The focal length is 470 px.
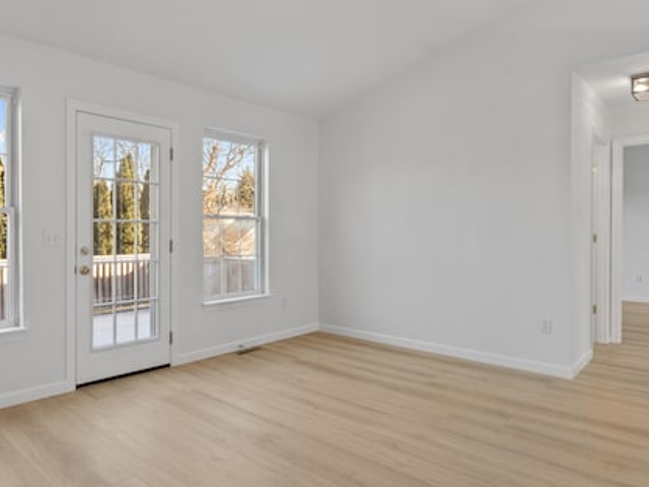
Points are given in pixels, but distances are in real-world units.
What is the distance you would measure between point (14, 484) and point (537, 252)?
418 centimetres

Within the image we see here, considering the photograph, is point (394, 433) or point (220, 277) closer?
point (394, 433)

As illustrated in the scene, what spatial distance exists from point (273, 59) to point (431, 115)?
1.74m

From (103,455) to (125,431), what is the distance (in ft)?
1.00

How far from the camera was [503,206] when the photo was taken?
4.57m

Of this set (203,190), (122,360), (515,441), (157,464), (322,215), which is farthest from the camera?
(322,215)

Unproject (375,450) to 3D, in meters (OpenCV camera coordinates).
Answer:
(0.28, 1.18, 2.76)

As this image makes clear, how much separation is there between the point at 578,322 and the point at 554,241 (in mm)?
785

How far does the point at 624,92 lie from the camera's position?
4.97 metres

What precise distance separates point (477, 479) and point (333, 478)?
715 mm

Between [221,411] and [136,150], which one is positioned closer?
[221,411]

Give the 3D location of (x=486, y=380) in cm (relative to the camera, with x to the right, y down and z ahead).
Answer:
(133, 114, 413)

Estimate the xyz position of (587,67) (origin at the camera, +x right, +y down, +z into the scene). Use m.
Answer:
(2.18, -1.48, 4.18)

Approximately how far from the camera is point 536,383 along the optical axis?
4088 millimetres

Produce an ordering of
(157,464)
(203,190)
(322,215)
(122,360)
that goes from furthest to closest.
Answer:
1. (322,215)
2. (203,190)
3. (122,360)
4. (157,464)

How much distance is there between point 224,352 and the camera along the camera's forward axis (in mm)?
4805

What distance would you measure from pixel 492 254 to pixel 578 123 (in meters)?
1.35

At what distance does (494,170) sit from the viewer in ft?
15.1

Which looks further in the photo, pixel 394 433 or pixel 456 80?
pixel 456 80

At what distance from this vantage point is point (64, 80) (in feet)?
11.4

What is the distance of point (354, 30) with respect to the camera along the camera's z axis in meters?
4.24

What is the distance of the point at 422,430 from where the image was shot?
10.0 ft

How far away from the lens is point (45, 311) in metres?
3.41
